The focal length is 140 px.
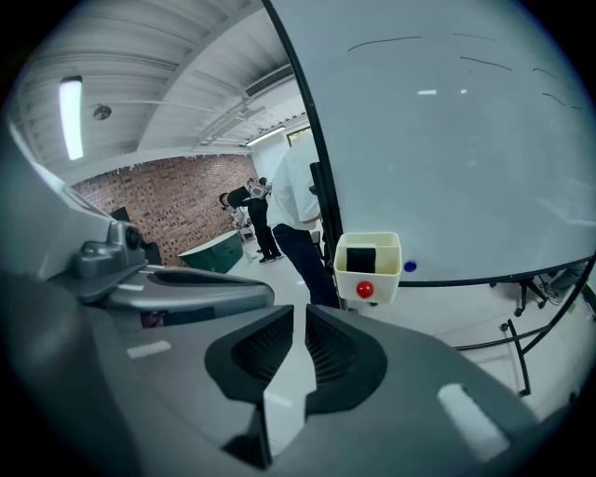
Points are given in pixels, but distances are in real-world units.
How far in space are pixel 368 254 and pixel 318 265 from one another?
0.642 m

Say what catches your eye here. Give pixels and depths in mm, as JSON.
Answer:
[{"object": "box", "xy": [367, 267], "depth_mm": 230}, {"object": "blue magnet", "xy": [411, 265], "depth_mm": 267}]

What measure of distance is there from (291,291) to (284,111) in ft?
10.596

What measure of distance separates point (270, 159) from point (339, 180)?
12.474 feet

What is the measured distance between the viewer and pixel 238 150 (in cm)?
324.8

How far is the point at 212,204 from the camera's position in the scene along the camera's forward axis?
9.057ft

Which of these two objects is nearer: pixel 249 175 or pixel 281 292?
pixel 281 292

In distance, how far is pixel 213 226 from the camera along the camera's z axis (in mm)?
2752

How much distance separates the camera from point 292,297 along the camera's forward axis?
140.0 cm

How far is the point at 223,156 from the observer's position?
3.007 metres

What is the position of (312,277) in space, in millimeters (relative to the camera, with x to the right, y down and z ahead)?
(82, 257, 862)

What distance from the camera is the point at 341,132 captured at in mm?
215

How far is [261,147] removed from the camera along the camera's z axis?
3.349 m

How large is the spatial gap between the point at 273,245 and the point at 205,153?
2672mm

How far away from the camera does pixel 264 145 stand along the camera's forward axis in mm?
3292

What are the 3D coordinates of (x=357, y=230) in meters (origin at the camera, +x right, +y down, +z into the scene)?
(0.125, -0.013, 0.293)

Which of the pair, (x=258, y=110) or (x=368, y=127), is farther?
(x=258, y=110)

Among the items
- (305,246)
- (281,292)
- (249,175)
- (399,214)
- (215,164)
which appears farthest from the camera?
(249,175)
